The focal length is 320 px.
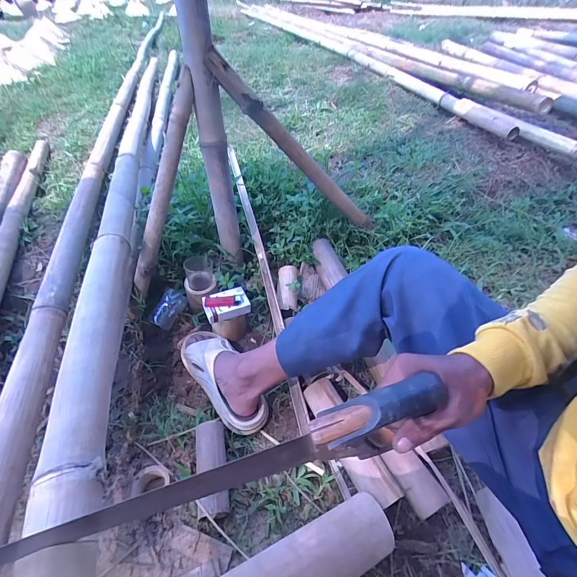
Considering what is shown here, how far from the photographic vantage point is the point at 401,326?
46.9cm

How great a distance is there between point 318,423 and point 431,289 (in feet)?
0.929

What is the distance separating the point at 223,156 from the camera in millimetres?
721

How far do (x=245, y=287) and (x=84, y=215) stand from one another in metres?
0.499

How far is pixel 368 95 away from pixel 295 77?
450 millimetres

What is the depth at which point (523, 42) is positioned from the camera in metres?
1.819

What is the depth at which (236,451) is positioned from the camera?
610 mm

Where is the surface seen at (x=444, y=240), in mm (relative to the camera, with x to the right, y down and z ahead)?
(491, -150, 1015)

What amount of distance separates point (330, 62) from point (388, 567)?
2.396 metres

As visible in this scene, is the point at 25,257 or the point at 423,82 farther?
the point at 423,82

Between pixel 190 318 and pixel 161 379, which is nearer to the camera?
pixel 161 379

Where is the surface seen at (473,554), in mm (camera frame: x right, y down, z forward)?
(298, 429, 519)

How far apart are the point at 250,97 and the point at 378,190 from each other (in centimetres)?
58.8

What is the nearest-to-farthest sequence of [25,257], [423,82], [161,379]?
1. [161,379]
2. [25,257]
3. [423,82]

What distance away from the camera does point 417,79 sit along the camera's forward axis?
5.574 ft

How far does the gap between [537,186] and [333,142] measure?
0.791m

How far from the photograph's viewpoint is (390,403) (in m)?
0.280

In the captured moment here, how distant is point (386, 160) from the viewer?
4.047ft

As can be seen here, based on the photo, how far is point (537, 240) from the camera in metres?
1.042

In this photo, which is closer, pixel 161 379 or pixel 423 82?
pixel 161 379

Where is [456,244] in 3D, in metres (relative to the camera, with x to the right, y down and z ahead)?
(0.527, -0.138, 1.011)

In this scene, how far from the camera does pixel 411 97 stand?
1.632 meters

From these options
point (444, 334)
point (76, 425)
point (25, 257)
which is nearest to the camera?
point (76, 425)
